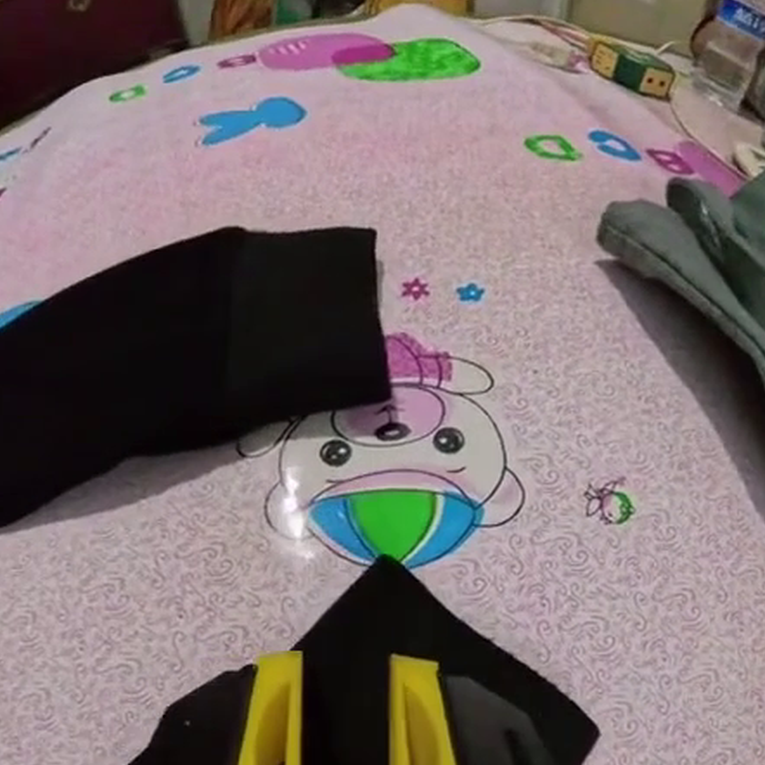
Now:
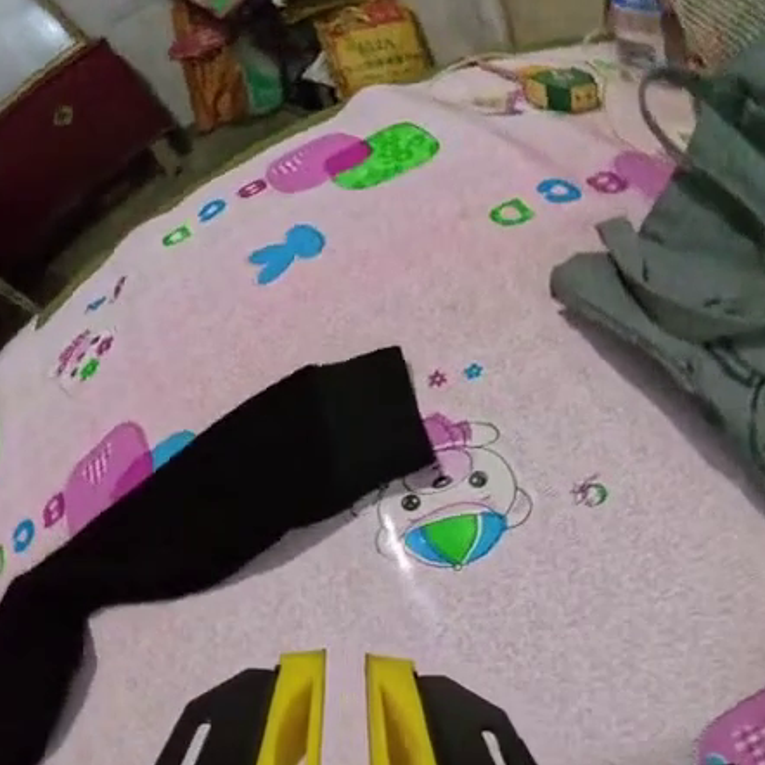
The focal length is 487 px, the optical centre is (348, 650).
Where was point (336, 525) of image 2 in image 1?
[206, 464]
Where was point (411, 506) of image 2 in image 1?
[334, 458]
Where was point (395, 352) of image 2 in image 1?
[364, 235]
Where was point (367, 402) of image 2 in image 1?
[301, 296]
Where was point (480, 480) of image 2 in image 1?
[452, 442]
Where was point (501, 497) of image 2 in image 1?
[479, 475]
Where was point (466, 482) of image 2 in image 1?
[430, 440]
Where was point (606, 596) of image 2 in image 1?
[607, 662]
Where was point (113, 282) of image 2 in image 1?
[34, 134]
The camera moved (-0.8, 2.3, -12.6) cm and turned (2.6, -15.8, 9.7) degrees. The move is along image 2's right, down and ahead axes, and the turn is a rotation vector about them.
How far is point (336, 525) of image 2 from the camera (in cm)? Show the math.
Match in image 1: (206, 464)
Lens distortion: too large to triangulate
Depth by eye ≈ 33.3 cm
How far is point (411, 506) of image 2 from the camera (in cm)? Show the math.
Match in image 1: (334, 458)
Lens distortion: too large to triangulate
Depth by eye ≈ 31.6 cm
